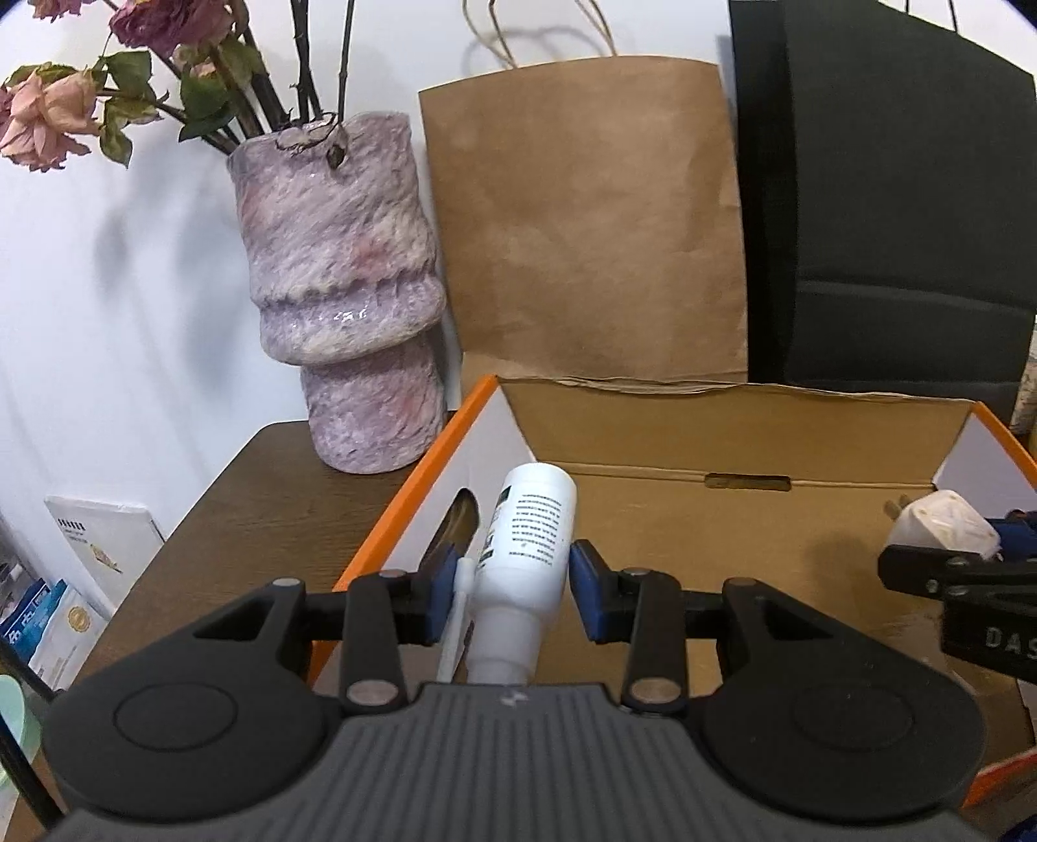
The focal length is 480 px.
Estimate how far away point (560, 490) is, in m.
0.154
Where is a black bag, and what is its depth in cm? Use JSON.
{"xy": [894, 293], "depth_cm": 22.5}
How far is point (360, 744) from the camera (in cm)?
4.7
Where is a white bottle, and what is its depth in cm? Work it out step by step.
Location: (524, 562)
Edges: (477, 568), (564, 581)
Span in the image = √((564 − 477)² + (581 − 568)²) = 88 px
Real span ≈ 2.5 cm
Depth = focal length × real span ÷ span in the image = 480 × 2.5 ÷ 88 = 13.6 cm
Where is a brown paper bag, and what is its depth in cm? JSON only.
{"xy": [584, 185], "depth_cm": 27.1}
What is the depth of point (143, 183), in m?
0.338
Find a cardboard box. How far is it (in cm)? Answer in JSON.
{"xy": [772, 484], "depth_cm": 27.6}
